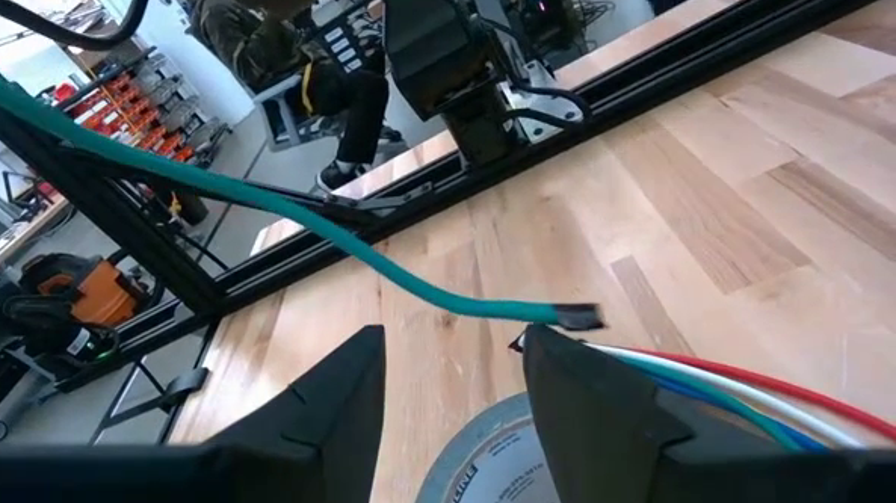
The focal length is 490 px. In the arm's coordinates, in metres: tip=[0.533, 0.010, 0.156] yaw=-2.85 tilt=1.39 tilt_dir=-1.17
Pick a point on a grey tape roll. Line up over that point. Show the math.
Grey tape roll: pixel (503, 478)
Spot straight below the gripper: below the image
Gap right in the image ≈ -0.027 m
Gap up in the image ≈ 0.034 m
Image right, in the arm's axes = (cos(yaw), sin(yaw)) = (cos(-2.85), sin(-2.85)) = (-0.958, -0.287)
Image up, in the arm's axes = (-sin(yaw), cos(yaw)) = (0.287, -0.958)
Move = gap right * image right + gap up * image up = -0.027 * (-0.958, -0.287) + 0.034 * (0.287, -0.958) = (0.036, -0.025) m
Target = tip + move = (0.533, 0.010) + (0.036, -0.025) = (0.569, -0.015) m
Length of the move = sqrt(0.036^2 + (-0.025)^2) = 0.044 m
Lined up already (within 0.02 m)? 0.044 >= 0.02, so no
